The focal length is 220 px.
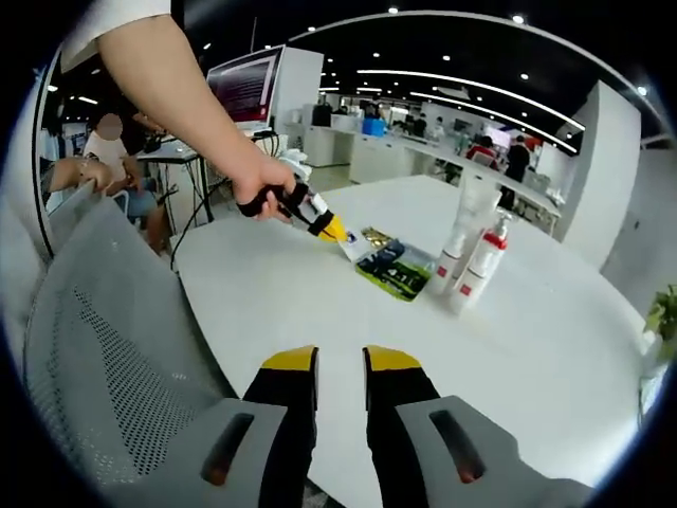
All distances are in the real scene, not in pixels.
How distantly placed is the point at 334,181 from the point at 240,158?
288.7 centimetres

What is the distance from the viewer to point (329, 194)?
0.65m

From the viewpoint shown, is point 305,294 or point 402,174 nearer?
point 305,294

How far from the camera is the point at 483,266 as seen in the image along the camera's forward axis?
0.25m

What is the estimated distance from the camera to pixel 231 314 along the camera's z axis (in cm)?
25.8

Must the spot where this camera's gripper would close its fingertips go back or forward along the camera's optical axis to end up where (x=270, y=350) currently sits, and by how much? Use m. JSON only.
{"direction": "forward", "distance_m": 0.099}

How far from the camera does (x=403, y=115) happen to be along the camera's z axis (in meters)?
4.73

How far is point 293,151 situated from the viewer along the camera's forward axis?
0.36 m

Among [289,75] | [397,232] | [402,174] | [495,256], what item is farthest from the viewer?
[289,75]

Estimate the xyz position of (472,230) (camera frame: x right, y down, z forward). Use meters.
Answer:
(0.186, -0.028, 0.277)

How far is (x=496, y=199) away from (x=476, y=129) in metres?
5.68

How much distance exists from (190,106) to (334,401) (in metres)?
0.35

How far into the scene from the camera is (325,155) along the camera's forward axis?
3.53 meters

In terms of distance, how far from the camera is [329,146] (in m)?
3.49

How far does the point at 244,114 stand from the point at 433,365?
657mm

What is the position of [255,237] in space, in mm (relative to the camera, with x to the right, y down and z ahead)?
(-166, -24, 413)

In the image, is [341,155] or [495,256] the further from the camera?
[341,155]

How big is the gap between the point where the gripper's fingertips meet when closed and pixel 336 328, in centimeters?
14.5

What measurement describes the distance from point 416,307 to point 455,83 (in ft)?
20.47

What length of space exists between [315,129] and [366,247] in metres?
3.48

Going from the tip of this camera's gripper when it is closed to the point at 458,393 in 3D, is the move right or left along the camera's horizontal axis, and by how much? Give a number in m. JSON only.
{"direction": "right", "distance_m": 0.126}

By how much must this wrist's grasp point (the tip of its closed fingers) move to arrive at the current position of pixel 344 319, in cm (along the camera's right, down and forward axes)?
(-0.7, 3.4, 15.2)

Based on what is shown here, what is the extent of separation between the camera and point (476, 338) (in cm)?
26.2

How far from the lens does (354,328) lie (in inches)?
10.58

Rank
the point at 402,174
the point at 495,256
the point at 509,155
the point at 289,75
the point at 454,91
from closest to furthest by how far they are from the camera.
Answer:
the point at 495,256 → the point at 402,174 → the point at 509,155 → the point at 289,75 → the point at 454,91

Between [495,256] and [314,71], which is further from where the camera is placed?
[314,71]

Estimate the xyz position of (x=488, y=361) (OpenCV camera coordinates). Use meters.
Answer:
(0.200, 0.152, 0.227)
